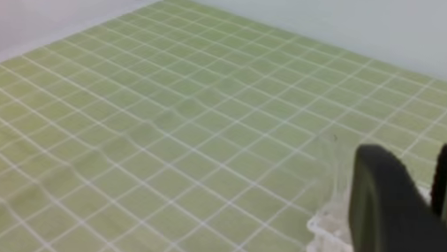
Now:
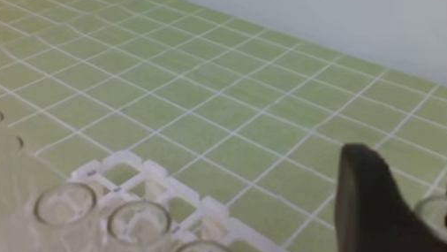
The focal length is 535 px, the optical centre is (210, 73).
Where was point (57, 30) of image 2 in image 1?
[244, 72]
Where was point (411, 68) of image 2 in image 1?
out of view
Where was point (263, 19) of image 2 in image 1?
[397, 60]
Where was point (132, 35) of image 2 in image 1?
[300, 76]
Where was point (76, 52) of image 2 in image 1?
[266, 90]
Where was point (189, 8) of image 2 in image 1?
[333, 51]
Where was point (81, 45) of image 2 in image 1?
[267, 84]
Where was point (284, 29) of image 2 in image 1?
[416, 69]
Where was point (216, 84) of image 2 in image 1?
[379, 115]
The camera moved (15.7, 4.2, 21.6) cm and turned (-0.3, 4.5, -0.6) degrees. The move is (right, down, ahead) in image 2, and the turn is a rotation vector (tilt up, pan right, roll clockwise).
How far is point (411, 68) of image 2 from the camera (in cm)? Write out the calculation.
Match in image 1: out of view, so can't triangulate
Depth by eye ≈ 52.6 cm
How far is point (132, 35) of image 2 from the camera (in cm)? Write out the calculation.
Match in image 1: (300, 76)
Lens distortion: small
With the camera's turn undone = (300, 76) rotated by (0.3, -4.5, 0.6) degrees = (257, 74)
Disparity in x = 257 − 132 = 125 px
Pixels from centre = 257 − 210 = 47 px
Depth = (focal length × move right − pixels from centre × move ahead) ÷ disparity = (535 × 15.7 − 47 × 21.6) ÷ 125 = (8399.5 − 1015.2) ÷ 125 = 7384.3 ÷ 125 = 59.1 cm
